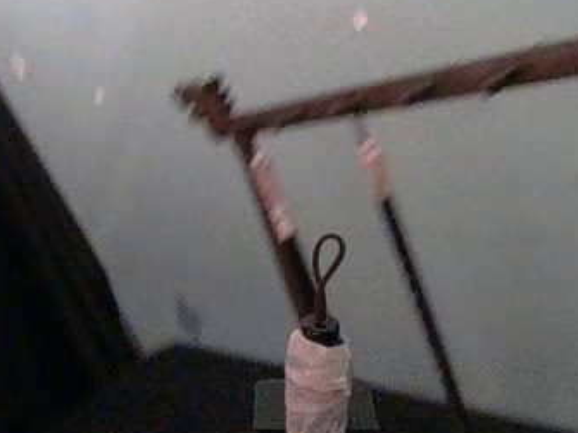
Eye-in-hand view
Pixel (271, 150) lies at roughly 65cm from the camera.
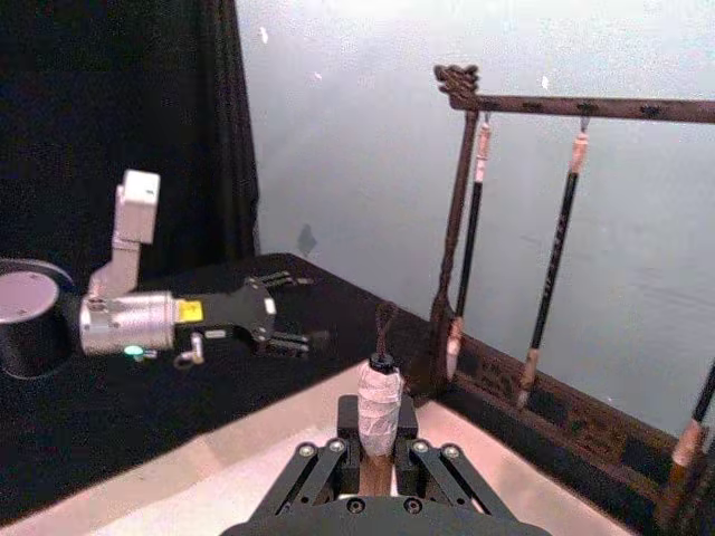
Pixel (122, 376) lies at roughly 57cm from the camera.
